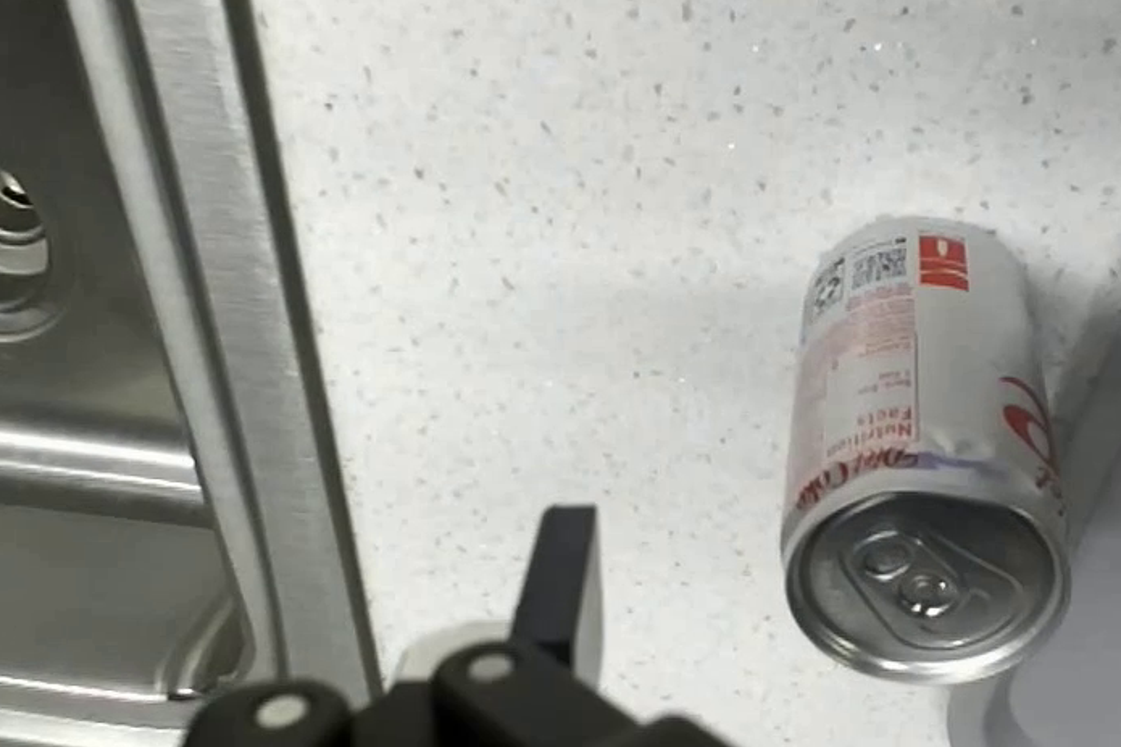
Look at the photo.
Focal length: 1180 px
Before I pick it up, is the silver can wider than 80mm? No
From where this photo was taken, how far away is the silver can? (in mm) 214mm
